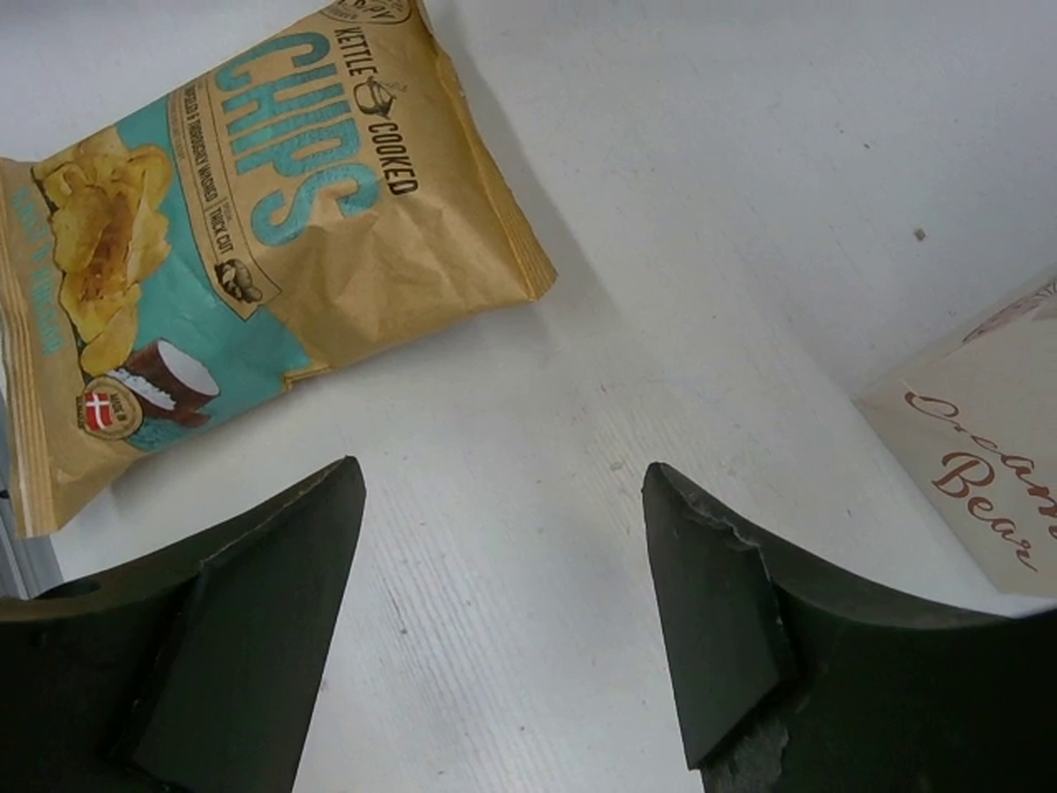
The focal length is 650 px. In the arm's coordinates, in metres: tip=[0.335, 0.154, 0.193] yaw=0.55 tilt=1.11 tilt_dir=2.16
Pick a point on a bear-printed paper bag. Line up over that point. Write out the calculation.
Bear-printed paper bag: pixel (966, 420)
Where the gripper would land: (540, 518)
Offset right in the picture ~ 0.169 m
Offset up in the picture ~ 0.035 m
Picture right, in the arm's axes = (cos(yaw), sin(yaw)) = (cos(0.55), sin(0.55)) = (0.853, 0.523)
Picture up, in the arm's axes = (-sin(yaw), cos(yaw)) = (-0.523, 0.853)
Move = offset right * picture right + offset up * picture up = 0.169 * (0.853, 0.523) + 0.035 * (-0.523, 0.853) = (0.126, 0.118) m
New position = tip + move = (0.335, 0.154) + (0.126, 0.118) = (0.461, 0.272) m
Distance to move = sqrt(0.126**2 + 0.118**2) = 0.173 m
Lined up before moving (within 0.02 m)? 0.173 >= 0.02, so no
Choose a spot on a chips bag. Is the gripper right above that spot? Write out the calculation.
Chips bag: pixel (306, 210)
Where the gripper would land: (540, 518)
Offset right in the picture ~ -0.090 m
Offset up in the picture ~ 0.115 m
Picture right, in the arm's axes = (cos(yaw), sin(yaw)) = (cos(0.55), sin(0.55)) = (0.853, 0.523)
Picture up, in the arm's axes = (-sin(yaw), cos(yaw)) = (-0.523, 0.853)
Move = offset right * picture right + offset up * picture up = -0.090 * (0.853, 0.523) + 0.115 * (-0.523, 0.853) = (-0.137, 0.051) m
New position = tip + move = (0.335, 0.154) + (-0.137, 0.051) = (0.198, 0.205) m
Distance to move = sqrt((-0.137)**2 + 0.051**2) = 0.146 m
Lined up (within 0.02 m)? 0.146 >= 0.02, so no
